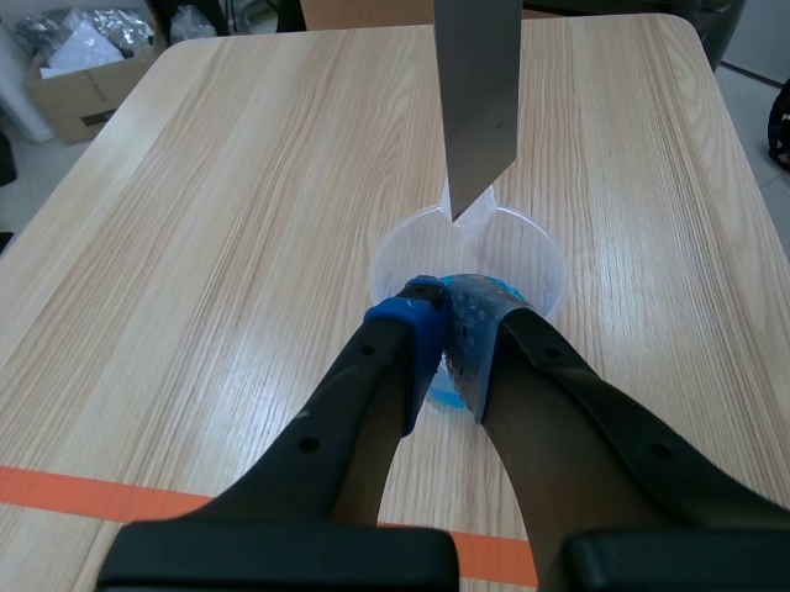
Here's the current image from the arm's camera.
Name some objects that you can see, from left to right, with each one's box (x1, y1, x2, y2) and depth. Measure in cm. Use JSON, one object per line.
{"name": "orange tape strip", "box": [0, 466, 537, 587], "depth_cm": 23.3}
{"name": "cardboard box", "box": [25, 48, 158, 143], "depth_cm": 175.6}
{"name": "clear plastic bag", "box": [170, 5, 216, 44], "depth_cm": 183.8}
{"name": "clear plastic cup", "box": [368, 184, 565, 407], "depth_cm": 26.2}

